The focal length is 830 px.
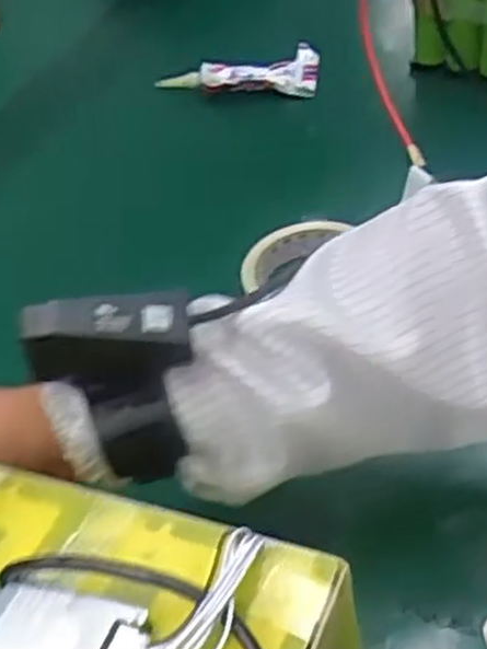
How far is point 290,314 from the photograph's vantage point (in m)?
0.37

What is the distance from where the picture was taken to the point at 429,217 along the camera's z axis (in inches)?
15.05

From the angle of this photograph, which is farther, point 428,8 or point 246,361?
point 428,8

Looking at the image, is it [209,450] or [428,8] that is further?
[428,8]

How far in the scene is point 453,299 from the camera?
36.9 centimetres

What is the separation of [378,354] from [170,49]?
2.687 feet

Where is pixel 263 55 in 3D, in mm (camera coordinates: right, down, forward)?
(30, -359, 1176)

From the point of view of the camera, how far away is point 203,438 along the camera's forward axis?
15.35 inches

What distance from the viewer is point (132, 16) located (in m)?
1.06

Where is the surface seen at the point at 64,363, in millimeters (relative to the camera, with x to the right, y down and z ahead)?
(-75, 18, 365)

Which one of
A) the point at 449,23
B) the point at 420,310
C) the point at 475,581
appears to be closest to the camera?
the point at 420,310

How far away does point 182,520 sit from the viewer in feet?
1.04

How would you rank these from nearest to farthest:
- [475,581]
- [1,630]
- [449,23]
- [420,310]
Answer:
[1,630] < [420,310] < [475,581] < [449,23]

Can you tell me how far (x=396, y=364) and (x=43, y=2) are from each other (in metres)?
0.97

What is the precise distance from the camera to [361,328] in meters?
0.37

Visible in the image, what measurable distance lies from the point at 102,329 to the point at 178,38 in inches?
32.74

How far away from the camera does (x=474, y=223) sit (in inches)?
14.60

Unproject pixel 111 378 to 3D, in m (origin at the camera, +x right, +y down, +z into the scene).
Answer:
(-0.057, 0.024, 0.375)

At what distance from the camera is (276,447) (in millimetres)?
383

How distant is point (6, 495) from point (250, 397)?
11.0 centimetres

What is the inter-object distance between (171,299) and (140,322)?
1.9 cm

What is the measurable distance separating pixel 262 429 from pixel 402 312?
0.08 m

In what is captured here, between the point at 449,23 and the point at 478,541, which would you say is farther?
the point at 449,23
